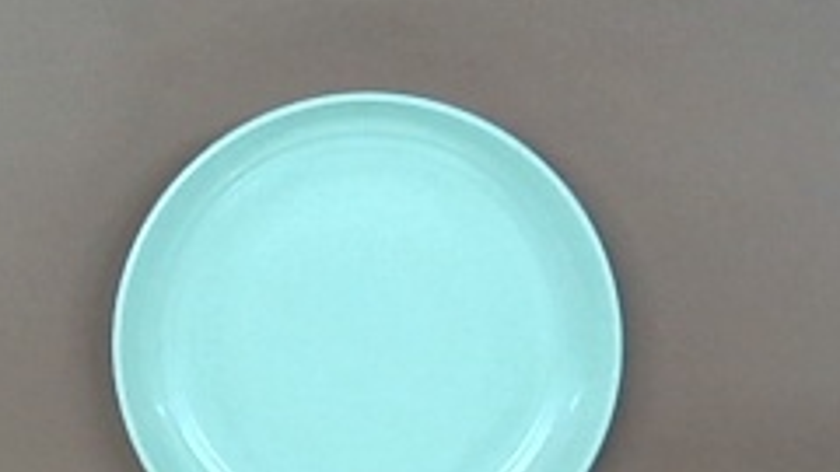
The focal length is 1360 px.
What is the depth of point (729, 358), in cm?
55.8
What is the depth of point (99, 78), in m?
0.532
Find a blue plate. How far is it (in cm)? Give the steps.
Position in the image: (369, 312)
Opposite edges: (113, 346), (621, 346)
Size in the image = 621 - 113 = 508 px
Physical size ≈ 19.9 cm
Depth = focal length · physical size / size in the image = 1360 · 19.9 / 508 = 53.3 cm
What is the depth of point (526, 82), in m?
0.535
